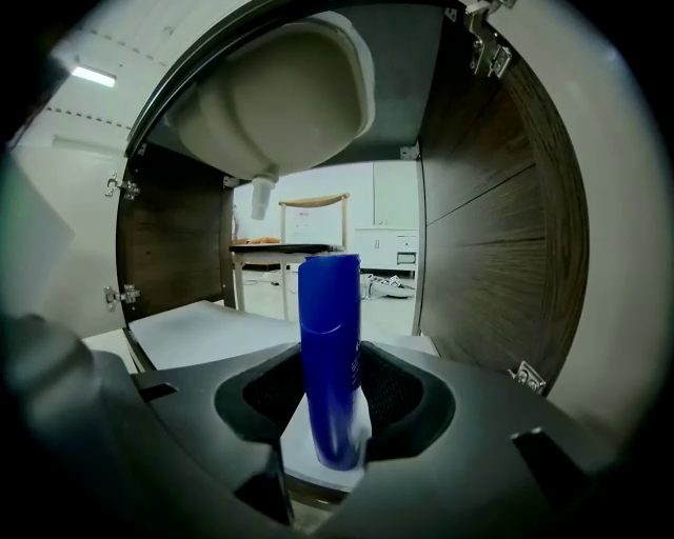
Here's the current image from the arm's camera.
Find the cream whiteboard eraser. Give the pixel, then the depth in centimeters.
no cream whiteboard eraser in this image
